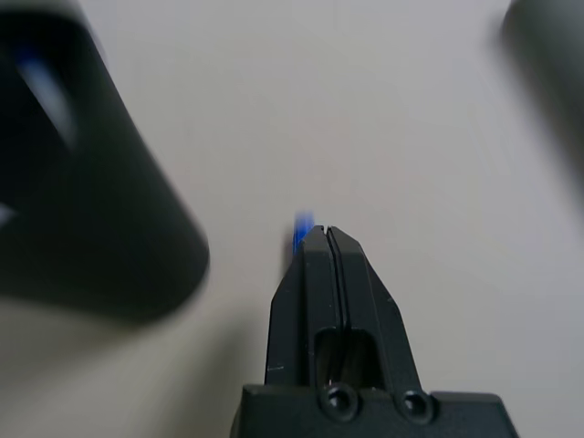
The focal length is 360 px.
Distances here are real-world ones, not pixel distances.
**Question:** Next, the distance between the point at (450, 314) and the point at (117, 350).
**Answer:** 14 centimeters

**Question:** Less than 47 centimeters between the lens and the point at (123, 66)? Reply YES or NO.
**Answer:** YES

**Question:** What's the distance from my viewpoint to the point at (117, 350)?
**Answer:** 16 centimeters

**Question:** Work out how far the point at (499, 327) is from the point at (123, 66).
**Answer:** 25 centimeters

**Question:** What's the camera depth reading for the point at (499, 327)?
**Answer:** 14 centimeters

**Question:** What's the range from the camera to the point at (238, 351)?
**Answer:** 15 centimeters

